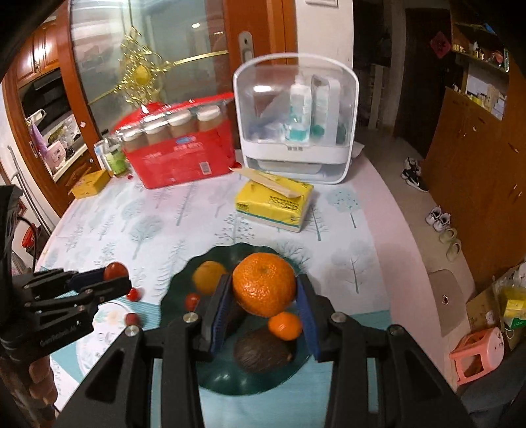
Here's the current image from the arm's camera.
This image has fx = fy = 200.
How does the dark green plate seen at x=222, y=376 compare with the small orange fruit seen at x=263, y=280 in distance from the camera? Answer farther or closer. farther
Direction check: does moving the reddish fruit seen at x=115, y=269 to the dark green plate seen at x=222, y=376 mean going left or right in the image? right
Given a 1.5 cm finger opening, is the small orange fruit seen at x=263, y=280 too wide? yes
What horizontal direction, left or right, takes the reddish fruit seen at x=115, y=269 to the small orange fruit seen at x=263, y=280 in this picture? right
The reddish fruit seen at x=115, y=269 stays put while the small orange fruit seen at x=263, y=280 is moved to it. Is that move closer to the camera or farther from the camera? farther
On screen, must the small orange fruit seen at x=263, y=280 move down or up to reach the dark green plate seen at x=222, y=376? down
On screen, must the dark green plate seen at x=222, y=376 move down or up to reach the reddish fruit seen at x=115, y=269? up
